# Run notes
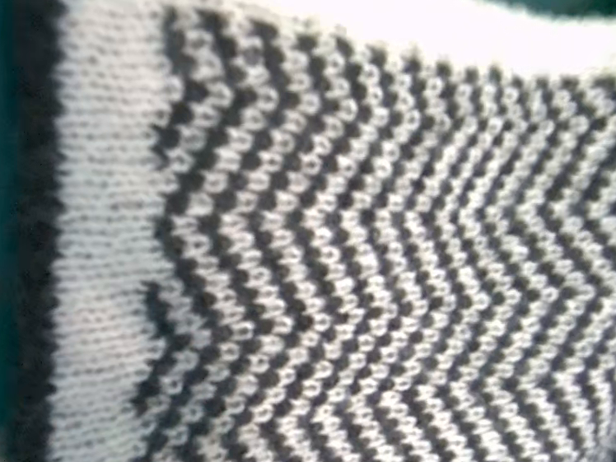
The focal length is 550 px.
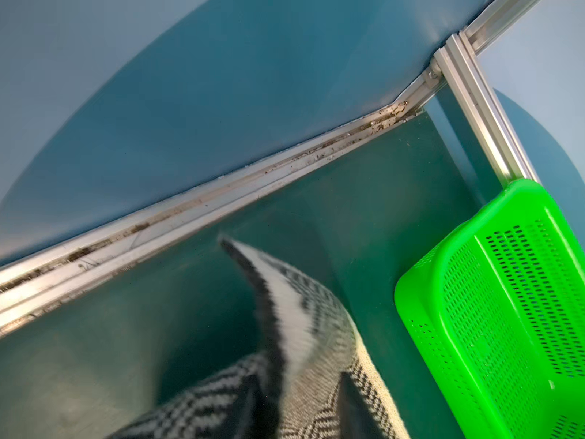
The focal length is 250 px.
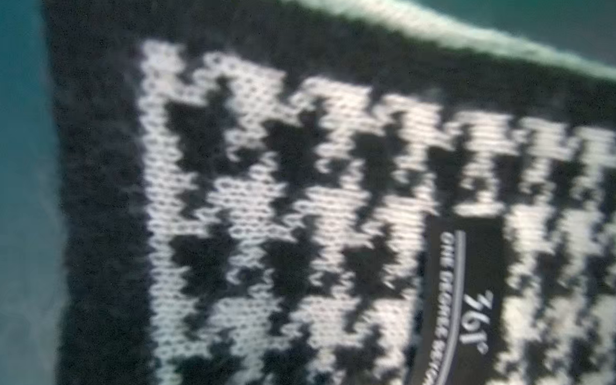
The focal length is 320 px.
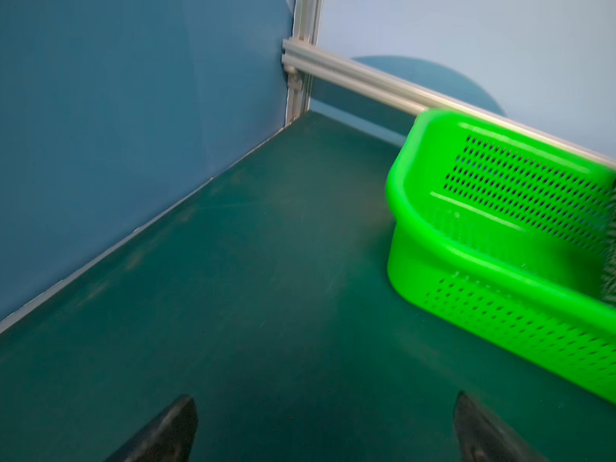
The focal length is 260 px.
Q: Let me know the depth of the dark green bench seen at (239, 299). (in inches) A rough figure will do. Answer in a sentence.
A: In this image, the depth of the dark green bench seen at (239, 299) is roughly 8 inches.
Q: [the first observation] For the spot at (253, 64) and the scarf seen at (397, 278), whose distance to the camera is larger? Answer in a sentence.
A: Checking the spot at (253, 64) against the scarf seen at (397, 278), the farther from the camera turns out to be the scarf seen at (397, 278).
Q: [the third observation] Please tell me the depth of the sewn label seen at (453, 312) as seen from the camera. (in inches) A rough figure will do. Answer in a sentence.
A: Looking through the camera, the sewn label seen at (453, 312) is about 4 inches away.
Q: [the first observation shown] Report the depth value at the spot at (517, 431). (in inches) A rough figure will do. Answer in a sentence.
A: The distance from the camera to the spot at (517, 431) is 6 inches.
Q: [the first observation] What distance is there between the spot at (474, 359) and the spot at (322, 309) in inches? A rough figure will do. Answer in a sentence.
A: Going straight from the spot at (474, 359) to the spot at (322, 309) covers 2 inches.
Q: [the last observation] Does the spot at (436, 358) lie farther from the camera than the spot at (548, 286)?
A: yep
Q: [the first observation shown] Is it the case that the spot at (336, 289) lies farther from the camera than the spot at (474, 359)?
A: nope
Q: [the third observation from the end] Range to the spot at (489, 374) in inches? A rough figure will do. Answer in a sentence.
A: The picture puts the spot at (489, 374) at a depth of 13 inches.
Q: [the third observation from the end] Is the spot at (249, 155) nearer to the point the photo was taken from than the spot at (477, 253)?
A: yep
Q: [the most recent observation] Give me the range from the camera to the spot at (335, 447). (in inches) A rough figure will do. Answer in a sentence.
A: The distance between the camera and the spot at (335, 447) comes out to 6 inches.
